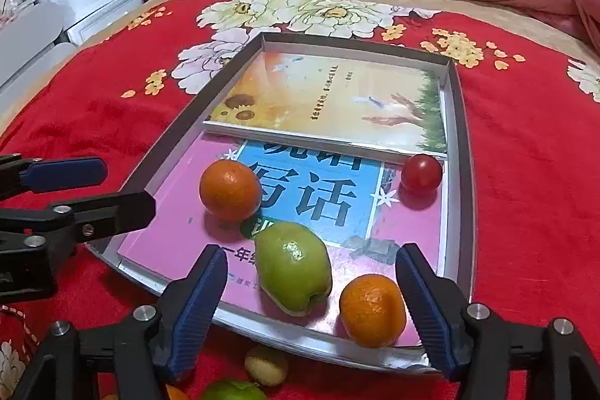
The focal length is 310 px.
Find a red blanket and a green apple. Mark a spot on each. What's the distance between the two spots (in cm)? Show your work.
Red blanket: at (548, 219), depth ~ 18.8 cm
Green apple: at (293, 267), depth ~ 14.6 cm
Gap across the image ~ 18.9 cm
Depth gap = 18.8 - 14.6 = 4.2 cm
Total distance = sqrt(gap across the image**2 + depth gap**2) = sqrt(18.9**2 + 4.2**2) = 19.4 cm
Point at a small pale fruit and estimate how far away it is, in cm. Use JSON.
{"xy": [266, 365], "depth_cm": 13.2}
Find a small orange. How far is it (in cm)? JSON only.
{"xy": [372, 309], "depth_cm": 13.1}
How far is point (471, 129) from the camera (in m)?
0.261
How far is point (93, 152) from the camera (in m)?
0.271
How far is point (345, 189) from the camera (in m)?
0.222
